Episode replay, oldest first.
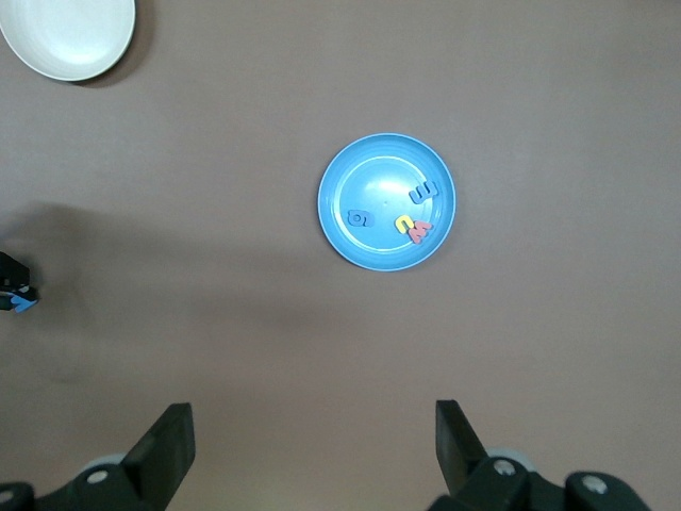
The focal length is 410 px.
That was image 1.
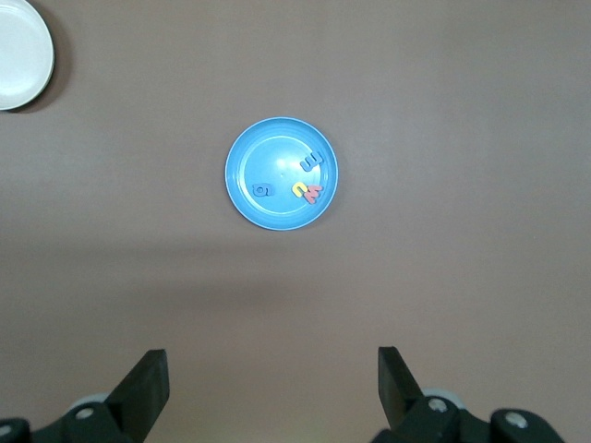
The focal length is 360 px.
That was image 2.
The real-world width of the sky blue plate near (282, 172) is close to 19.9 cm.
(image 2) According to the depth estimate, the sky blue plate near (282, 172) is 64.4 cm from the camera.
